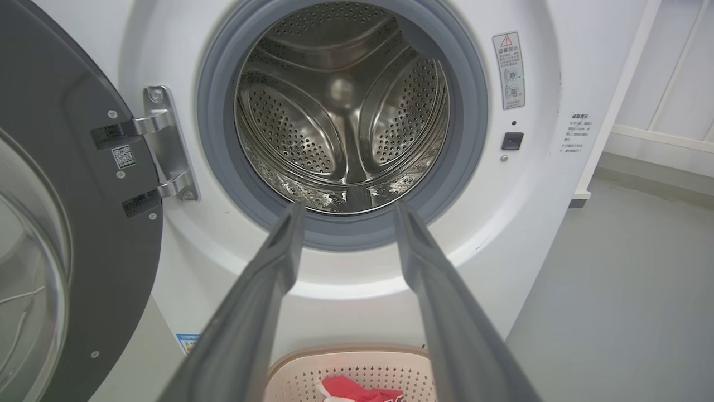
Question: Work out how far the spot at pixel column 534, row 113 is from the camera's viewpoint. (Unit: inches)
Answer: 12.5 inches

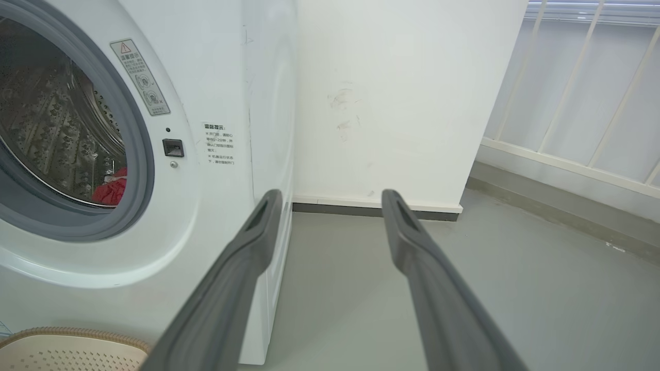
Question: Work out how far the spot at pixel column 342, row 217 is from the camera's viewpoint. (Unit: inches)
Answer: 41.4 inches

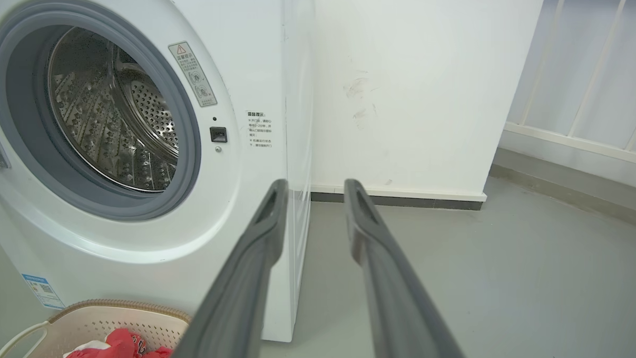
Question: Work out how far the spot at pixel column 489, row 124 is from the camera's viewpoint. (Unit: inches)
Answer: 36.1 inches

